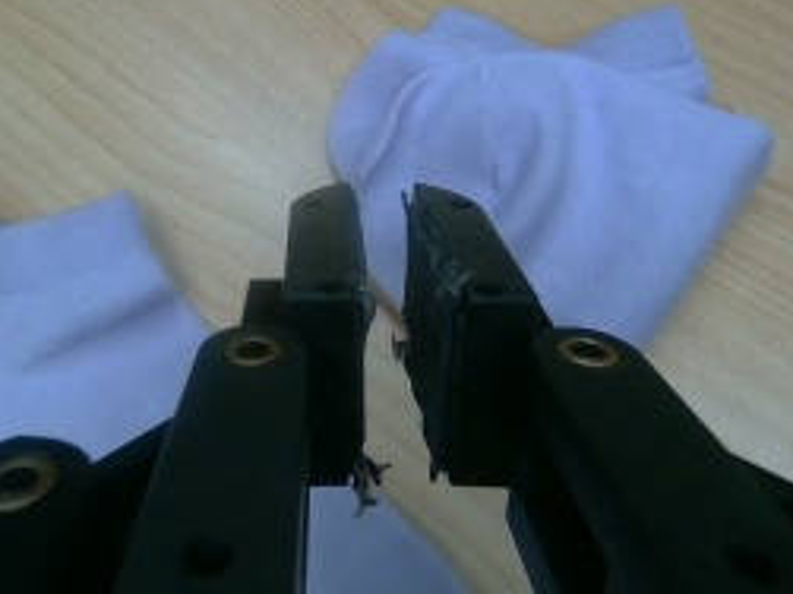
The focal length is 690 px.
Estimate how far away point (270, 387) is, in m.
0.064
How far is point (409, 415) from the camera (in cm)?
15.3
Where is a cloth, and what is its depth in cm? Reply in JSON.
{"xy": [576, 134], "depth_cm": 16.3}
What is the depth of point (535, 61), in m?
0.171
